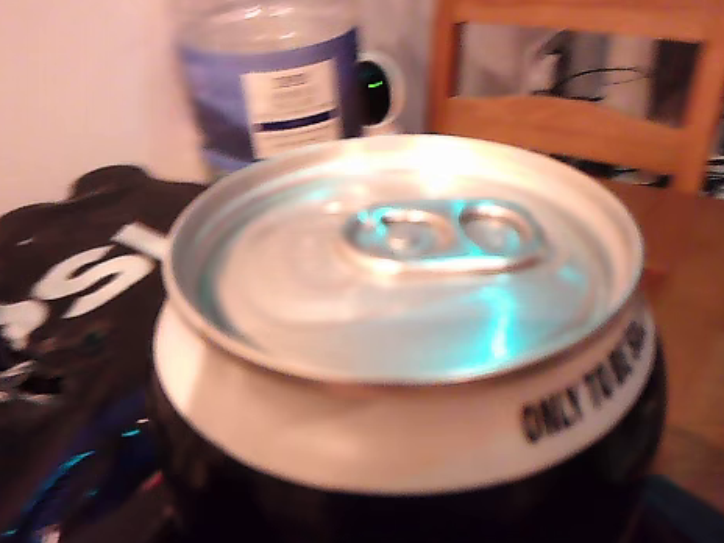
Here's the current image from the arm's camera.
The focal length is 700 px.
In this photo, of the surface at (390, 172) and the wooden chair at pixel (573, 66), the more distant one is the wooden chair at pixel (573, 66).
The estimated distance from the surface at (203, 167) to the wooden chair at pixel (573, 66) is 109.0 cm.
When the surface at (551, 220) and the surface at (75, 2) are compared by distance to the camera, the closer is the surface at (551, 220).
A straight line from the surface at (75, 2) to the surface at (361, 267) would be 52.3 cm long.
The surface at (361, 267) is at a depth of 7.9 cm.
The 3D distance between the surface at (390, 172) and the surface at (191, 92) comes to 54.3 cm.
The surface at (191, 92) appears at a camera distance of 60.3 cm.
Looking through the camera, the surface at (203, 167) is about 64.8 cm away.
